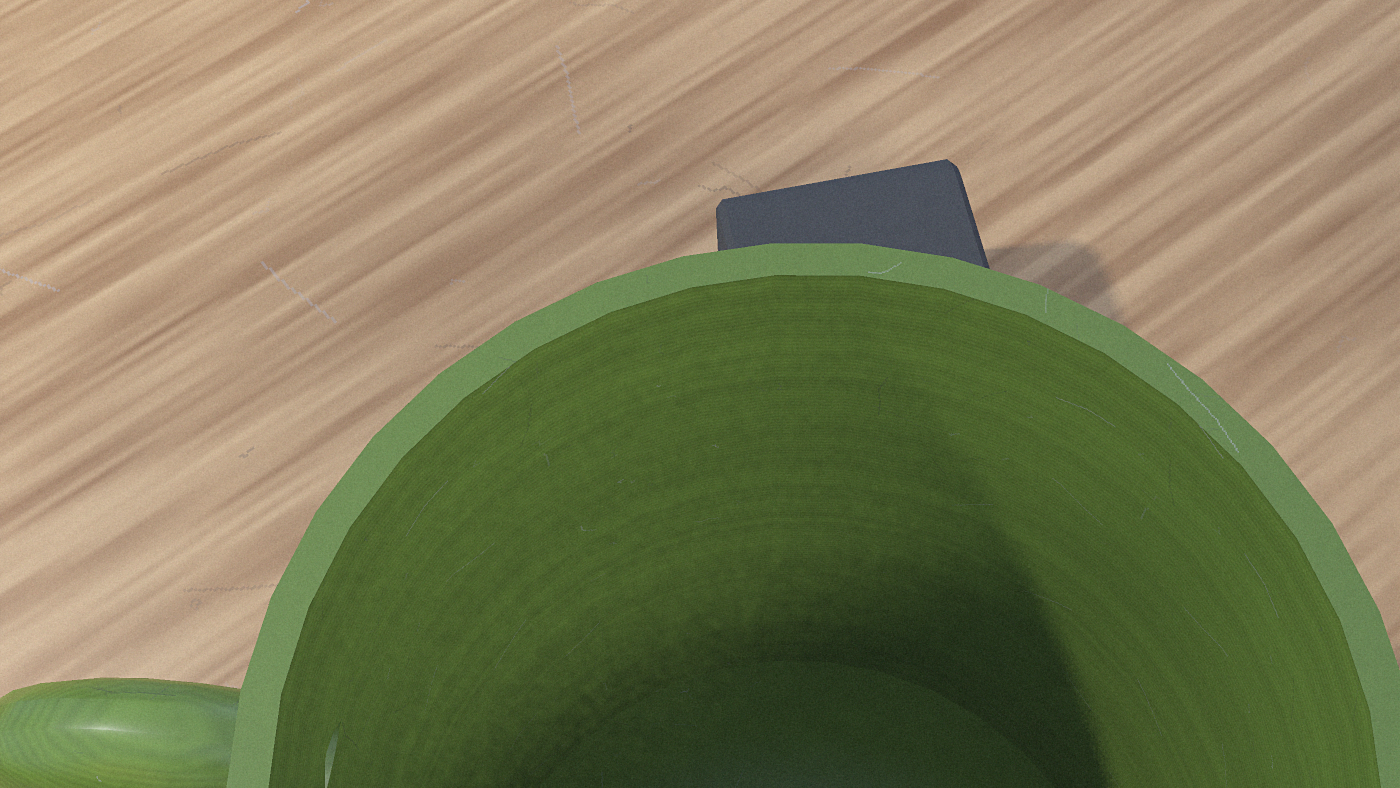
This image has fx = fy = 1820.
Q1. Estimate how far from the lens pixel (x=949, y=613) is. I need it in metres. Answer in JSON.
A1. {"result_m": 0.204}

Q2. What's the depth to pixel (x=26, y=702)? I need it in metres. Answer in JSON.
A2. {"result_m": 0.148}

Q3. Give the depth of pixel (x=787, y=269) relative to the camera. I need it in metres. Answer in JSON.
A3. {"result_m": 0.146}

